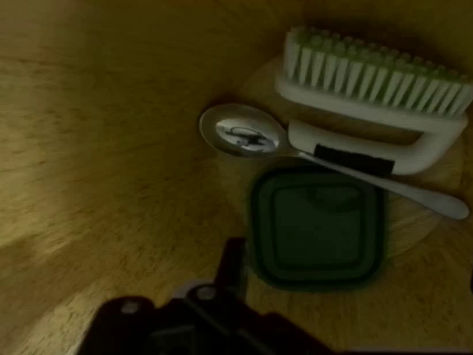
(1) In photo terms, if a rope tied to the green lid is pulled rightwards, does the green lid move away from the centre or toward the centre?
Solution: away from the centre
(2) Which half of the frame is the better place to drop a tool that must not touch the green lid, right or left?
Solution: left
